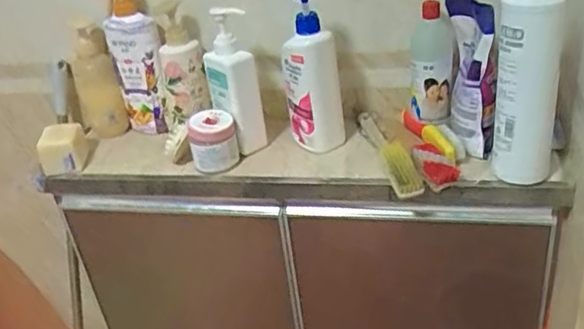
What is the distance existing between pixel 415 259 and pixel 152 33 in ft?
2.10

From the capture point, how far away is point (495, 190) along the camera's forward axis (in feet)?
2.49

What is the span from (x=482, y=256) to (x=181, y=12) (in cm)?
68.0

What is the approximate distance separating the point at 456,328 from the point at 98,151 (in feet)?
2.47

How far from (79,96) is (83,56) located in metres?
0.09

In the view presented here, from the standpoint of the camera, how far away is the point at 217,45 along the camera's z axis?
850 mm

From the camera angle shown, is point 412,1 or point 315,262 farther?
point 315,262

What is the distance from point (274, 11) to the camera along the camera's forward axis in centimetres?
82.4

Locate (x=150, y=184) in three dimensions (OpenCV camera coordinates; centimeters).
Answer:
(-21.6, 3.0, 87.9)

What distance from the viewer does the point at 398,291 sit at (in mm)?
1163

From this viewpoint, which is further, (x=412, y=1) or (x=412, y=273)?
(x=412, y=273)

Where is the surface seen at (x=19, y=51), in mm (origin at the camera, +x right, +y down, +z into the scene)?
(-509, -211, 1076)

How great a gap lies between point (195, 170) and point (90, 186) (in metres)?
0.17

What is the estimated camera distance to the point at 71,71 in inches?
40.89

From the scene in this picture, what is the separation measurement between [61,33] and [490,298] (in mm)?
916

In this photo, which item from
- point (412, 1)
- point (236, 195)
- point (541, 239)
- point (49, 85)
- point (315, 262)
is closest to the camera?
point (412, 1)

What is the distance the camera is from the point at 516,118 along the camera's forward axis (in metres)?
0.71

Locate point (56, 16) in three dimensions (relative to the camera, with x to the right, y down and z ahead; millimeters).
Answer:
(-414, -261, 1012)

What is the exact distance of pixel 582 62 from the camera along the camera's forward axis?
677mm

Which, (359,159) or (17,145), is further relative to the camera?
(17,145)

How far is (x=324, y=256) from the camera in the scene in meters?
1.20

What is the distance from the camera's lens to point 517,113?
2.322ft

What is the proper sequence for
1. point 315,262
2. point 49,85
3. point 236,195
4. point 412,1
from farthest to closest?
point 315,262 → point 49,85 → point 236,195 → point 412,1
